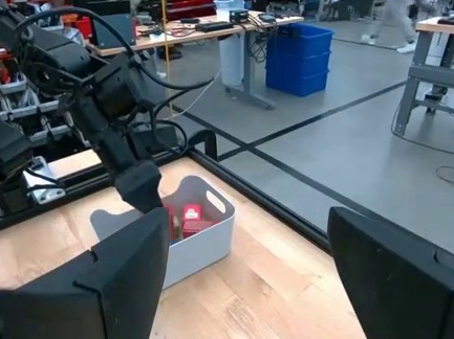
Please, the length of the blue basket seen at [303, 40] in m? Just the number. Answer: 0.55
